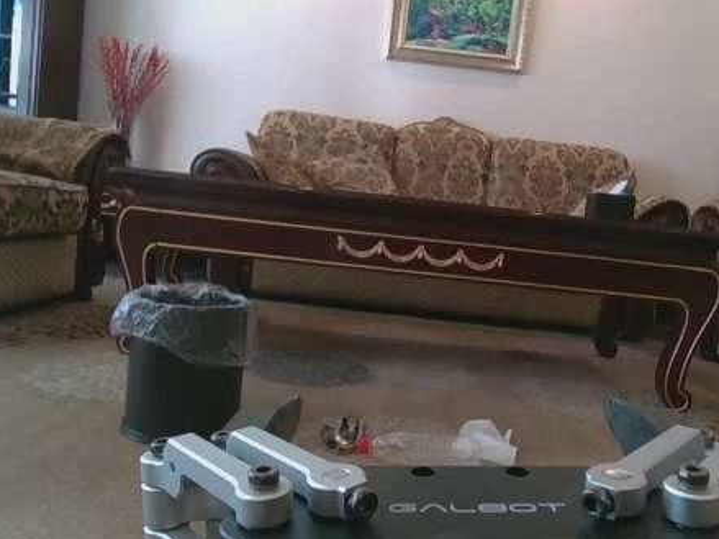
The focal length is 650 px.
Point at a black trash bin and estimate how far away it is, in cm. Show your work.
Location: (180, 328)
Opposite edges: (128, 365), (243, 359)
Size in the image = √((243 - 128)² + (365 - 359)²) = 115 px
Physical size ≈ 20.8 cm
Distance = focal length · physical size / size in the image = 650 · 20.8 / 115 = 117.6 cm
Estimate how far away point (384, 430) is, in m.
1.427
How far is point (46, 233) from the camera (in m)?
2.103
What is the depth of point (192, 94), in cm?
384.5
